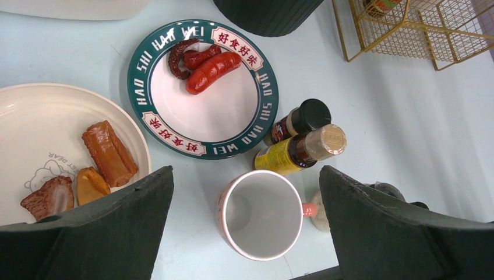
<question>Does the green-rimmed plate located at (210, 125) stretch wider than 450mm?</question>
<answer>no</answer>
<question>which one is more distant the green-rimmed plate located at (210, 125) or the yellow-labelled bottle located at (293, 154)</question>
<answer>the green-rimmed plate</answer>
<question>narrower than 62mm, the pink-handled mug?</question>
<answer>no</answer>
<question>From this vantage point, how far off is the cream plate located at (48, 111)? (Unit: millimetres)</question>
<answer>about 274mm</answer>
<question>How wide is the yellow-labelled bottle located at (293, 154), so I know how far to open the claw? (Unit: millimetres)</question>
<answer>about 34mm</answer>
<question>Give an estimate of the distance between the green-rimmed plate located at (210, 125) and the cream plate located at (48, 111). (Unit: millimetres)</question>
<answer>about 181mm</answer>
